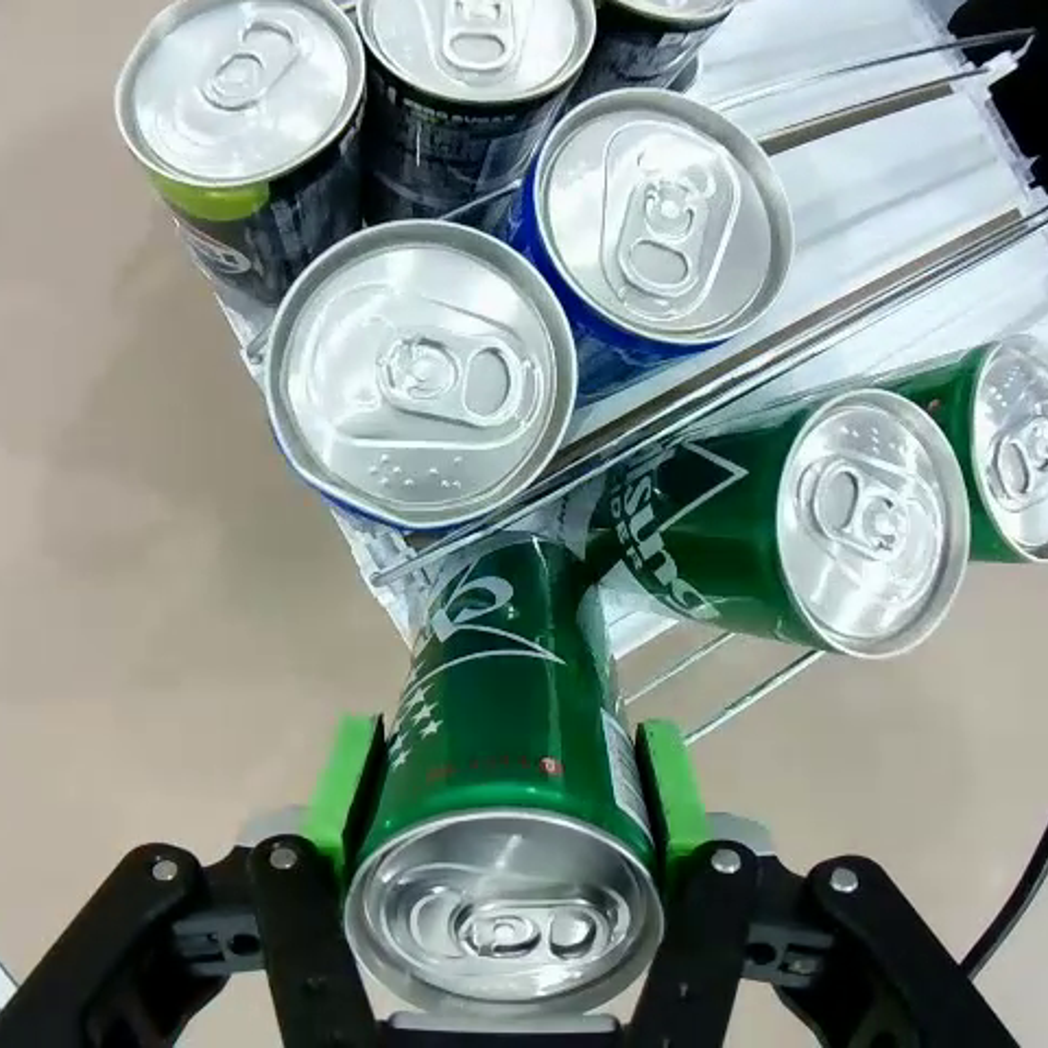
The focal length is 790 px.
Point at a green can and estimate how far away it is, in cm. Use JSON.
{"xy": [501, 745], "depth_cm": 11.1}
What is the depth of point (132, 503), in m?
0.253
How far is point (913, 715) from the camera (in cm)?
30.3
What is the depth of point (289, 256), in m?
0.184
